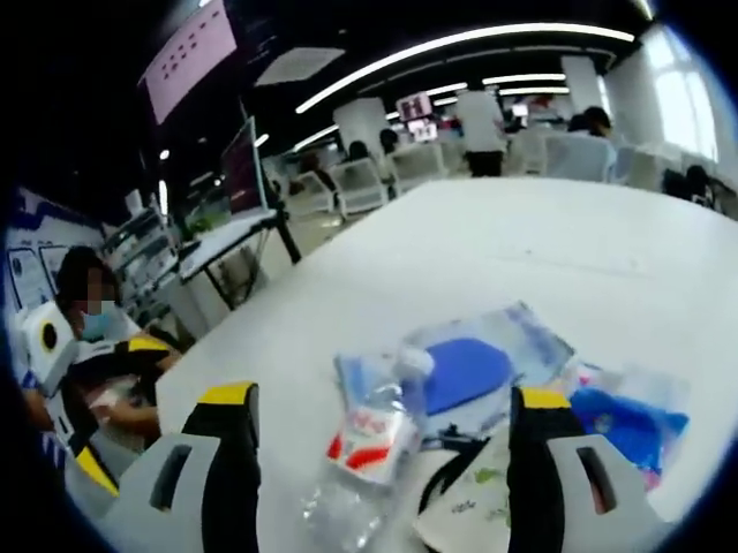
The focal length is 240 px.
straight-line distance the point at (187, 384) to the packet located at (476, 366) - 0.454 metres
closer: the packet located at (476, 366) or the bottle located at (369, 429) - The bottle
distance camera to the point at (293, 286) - 0.496 metres
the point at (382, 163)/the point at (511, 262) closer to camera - The point at (511, 262)
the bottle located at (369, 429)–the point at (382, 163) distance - 2.205 metres
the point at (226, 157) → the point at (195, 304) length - 1.190 metres
